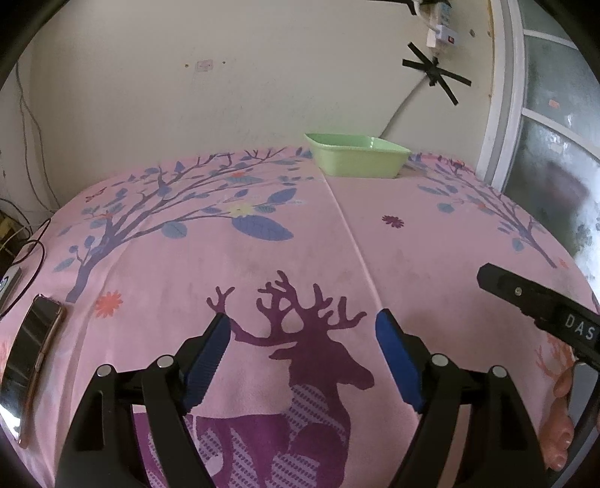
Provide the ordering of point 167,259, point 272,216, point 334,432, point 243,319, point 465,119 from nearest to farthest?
1. point 334,432
2. point 243,319
3. point 167,259
4. point 272,216
5. point 465,119

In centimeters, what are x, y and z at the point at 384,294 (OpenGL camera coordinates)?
(6.4, -3.0, -16.6)

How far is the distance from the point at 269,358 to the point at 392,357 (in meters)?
0.07

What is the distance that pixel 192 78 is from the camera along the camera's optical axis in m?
0.32

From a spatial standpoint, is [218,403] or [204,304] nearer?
[218,403]

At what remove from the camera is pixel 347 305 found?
0.16 m

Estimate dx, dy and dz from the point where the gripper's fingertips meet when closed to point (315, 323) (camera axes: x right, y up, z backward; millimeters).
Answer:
(10, -10, -17)

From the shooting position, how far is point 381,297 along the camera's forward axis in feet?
0.54

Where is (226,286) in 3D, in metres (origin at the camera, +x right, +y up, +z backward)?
(-0.057, -0.023, -0.171)

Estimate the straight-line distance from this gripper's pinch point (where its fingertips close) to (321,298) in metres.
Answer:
0.04

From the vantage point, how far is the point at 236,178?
35.0cm

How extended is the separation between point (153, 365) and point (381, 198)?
30.9 cm

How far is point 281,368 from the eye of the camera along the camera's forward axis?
124mm

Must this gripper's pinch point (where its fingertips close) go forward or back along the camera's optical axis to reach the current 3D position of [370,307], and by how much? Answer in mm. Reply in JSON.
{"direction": "forward", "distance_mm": 27}

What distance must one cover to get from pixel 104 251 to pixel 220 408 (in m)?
0.23

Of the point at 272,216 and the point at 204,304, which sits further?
the point at 272,216

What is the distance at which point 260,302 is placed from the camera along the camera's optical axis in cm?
16.0

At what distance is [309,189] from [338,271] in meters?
0.16

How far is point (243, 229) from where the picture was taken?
229mm

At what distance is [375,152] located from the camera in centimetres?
32.3

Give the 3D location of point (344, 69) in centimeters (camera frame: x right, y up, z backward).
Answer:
(9.2, 38.7, -35.7)

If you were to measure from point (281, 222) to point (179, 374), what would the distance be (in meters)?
0.19

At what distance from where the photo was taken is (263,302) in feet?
0.53

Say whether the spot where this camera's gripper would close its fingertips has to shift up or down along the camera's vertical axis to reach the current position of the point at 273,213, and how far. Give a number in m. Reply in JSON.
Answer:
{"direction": "up", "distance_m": 0.083}

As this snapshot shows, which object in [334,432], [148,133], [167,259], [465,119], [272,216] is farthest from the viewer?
[465,119]

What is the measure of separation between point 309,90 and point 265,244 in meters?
0.38

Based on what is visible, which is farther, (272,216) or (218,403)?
(272,216)
